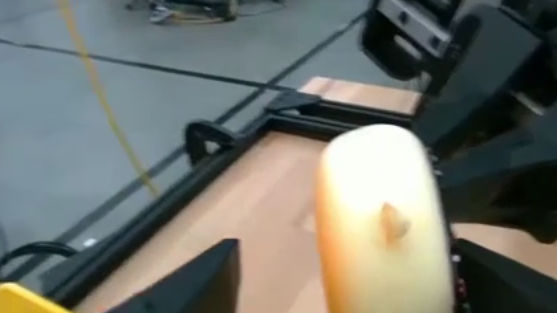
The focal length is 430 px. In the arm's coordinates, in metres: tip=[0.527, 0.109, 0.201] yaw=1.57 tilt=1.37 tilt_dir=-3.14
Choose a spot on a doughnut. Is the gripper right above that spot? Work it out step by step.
Doughnut: at (385, 253)
Where the gripper would land: (341, 253)
Gap right in the image ≈ 0.008 m
Gap up in the image ≈ -0.017 m
Image right, in the arm's axes = (cos(yaw), sin(yaw)) = (cos(1.57), sin(1.57)) = (0.001, 1.000)
Image up, in the arm's axes = (-sin(yaw), cos(yaw)) = (-1.000, 0.001)
Move = gap right × image right + gap up × image up = 0.008 × (0.001, 1.000) + (-0.017) × (-1.000, 0.001) = (0.017, 0.008) m
Goal = tip + move = (0.527, 0.109) + (0.017, 0.008) = (0.544, 0.117) m
Length of the move = √(0.017² + 0.008²) = 0.019 m
Lined up (within 0.02 m)? 0.019 < 0.02, so yes
